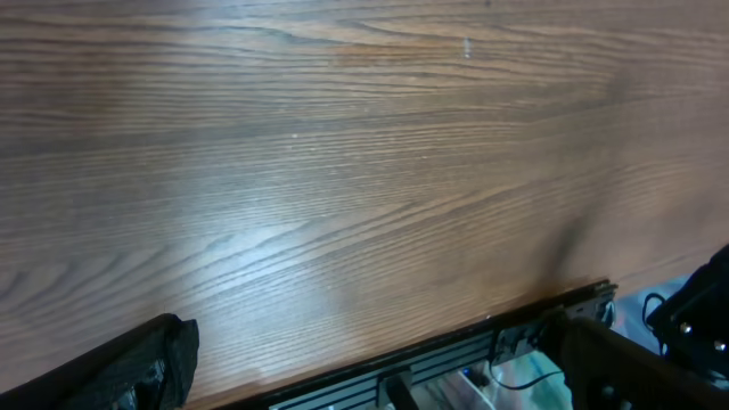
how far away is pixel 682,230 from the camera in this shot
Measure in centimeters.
63.7 cm.
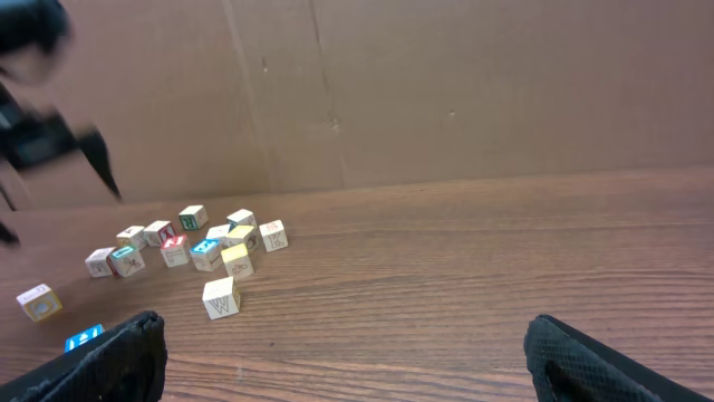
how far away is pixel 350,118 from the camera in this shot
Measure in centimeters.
60.6 cm.
